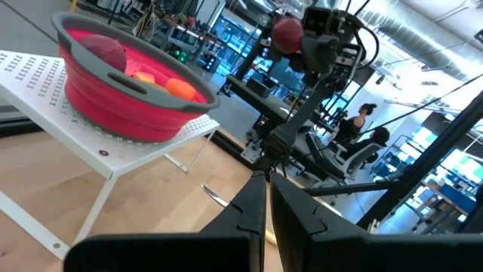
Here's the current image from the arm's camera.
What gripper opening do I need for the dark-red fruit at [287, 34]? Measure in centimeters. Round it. 5
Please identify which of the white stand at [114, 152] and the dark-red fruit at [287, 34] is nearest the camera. white stand
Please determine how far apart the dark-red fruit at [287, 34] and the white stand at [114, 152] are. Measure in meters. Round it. 0.28
